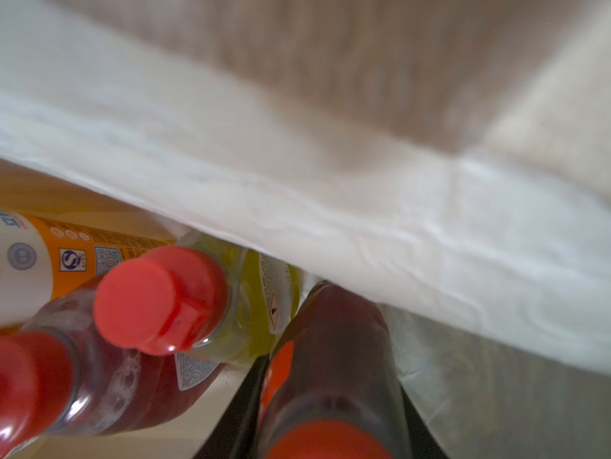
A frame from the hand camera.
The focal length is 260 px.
Can you tell how far the spot at (184,347) is from the camera? Use a full sentence. Along the camera's viewing axis, the spot at (184,347) is 3.0 inches out.
Estimate the distance between the camera and the spot at (67,421). Use a full sentence. The spot at (67,421) appears at a camera distance of 3.7 inches.
what depth is the spot at (332,421) at
Use a full sentence. Seen from the camera, the spot at (332,421) lies at a depth of 2.1 inches.
Depth check: is the spot at (44,351) in front of the spot at (17,311) from the camera's point of view? Yep
Give me the depth of the spot at (270,380). Use a full sentence. The z-distance from the camera to the spot at (270,380) is 2.8 inches.
the depth at the spot at (133,313)? Use a full sentence. The distance between the camera and the spot at (133,313) comes out to 2.8 inches.
What's the length of the vector from the spot at (270,380) to the spot at (184,347)? Use a full sentence. The 3D distance between the spot at (270,380) and the spot at (184,347) comes to 1.0 inches.
If you stretched a string from the spot at (133,313) straight to the spot at (44,351), how long would it be? Use a full sentence. The direct distance between the spot at (133,313) and the spot at (44,351) works out to 1.7 inches.
